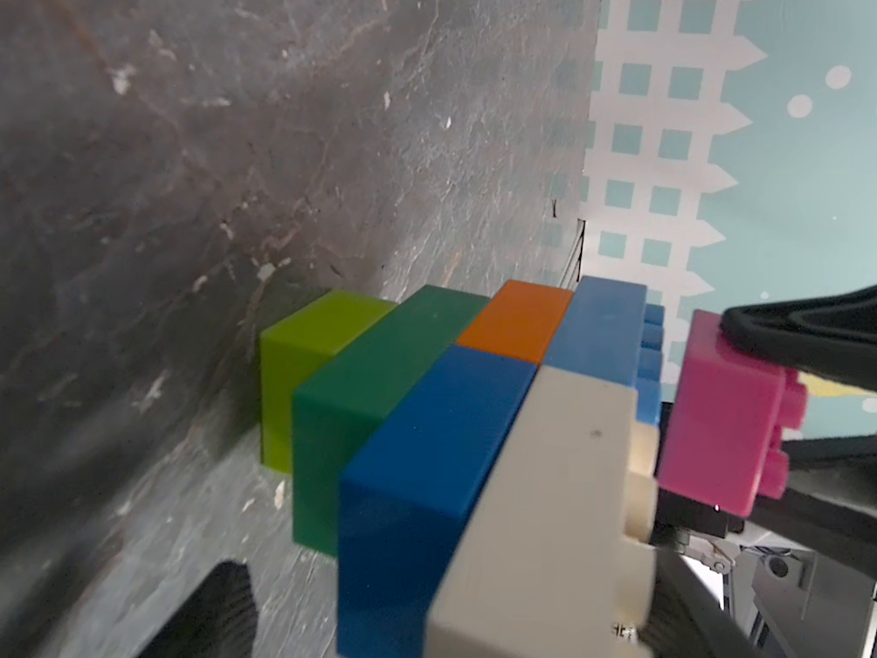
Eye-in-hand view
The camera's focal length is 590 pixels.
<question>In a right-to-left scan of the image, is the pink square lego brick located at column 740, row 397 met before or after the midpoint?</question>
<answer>Before</answer>
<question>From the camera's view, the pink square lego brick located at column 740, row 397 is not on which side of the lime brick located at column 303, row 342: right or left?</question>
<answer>Left</answer>
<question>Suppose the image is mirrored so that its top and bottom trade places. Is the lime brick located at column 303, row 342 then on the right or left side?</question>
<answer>Left</answer>
